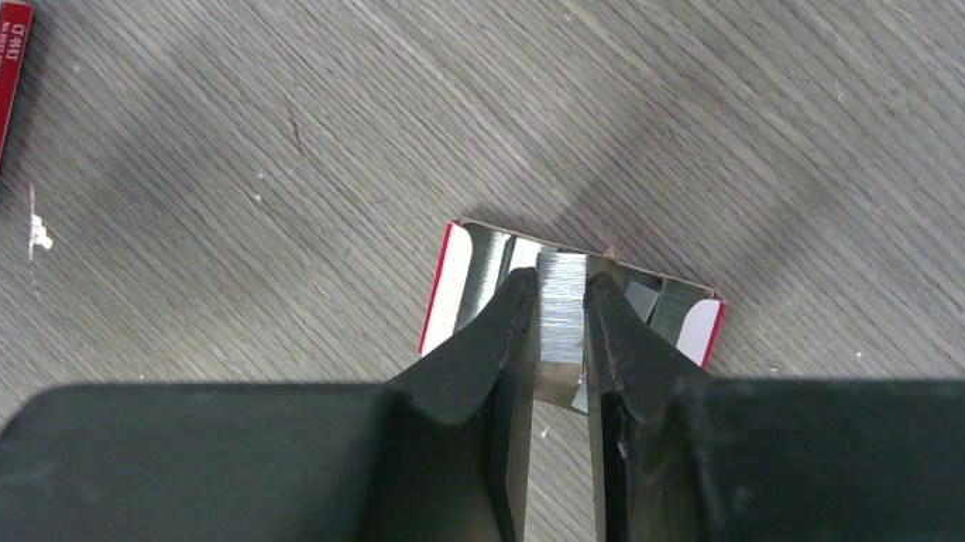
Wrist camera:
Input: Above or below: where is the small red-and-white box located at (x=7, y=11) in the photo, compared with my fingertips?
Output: above
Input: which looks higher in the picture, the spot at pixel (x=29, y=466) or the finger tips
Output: the finger tips
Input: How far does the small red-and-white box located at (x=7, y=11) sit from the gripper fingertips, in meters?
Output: ~0.170 m
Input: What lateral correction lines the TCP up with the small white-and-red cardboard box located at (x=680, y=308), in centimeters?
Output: 3.0 cm to the right
